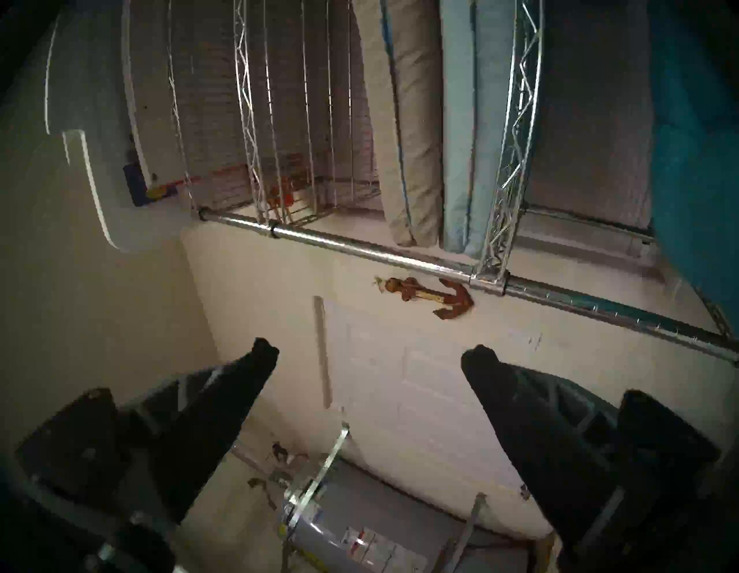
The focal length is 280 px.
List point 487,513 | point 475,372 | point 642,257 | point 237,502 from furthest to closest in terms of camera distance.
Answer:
point 237,502 > point 487,513 > point 642,257 > point 475,372

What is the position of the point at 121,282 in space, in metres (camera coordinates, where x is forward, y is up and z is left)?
(1.495, 0.006, 1.483)

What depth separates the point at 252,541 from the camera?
5.378 ft

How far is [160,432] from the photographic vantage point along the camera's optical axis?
0.06 meters

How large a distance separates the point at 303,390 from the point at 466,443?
101.3cm

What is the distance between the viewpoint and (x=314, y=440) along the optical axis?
6.539 ft

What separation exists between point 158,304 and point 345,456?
5.389 ft

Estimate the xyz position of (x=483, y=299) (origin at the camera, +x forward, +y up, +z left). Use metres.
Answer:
(0.885, -0.051, -0.371)

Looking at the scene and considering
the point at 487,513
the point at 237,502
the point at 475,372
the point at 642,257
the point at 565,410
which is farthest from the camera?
the point at 237,502

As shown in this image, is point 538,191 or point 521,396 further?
point 538,191

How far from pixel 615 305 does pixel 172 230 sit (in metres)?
0.83

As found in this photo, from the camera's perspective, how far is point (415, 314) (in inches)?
41.25

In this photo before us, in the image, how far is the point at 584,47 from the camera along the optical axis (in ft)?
1.63

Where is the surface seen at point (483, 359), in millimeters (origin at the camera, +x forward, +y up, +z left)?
(101, -28, -43)

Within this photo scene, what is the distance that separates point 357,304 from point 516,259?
637 mm

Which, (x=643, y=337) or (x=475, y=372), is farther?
(x=643, y=337)

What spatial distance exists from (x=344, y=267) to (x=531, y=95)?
3.091ft

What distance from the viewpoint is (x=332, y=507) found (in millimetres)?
1455

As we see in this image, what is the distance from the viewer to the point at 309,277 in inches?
50.02

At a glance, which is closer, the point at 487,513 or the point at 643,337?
the point at 643,337

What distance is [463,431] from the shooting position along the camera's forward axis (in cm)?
123.0

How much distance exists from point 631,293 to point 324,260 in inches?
40.76

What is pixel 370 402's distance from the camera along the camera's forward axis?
58.62 inches
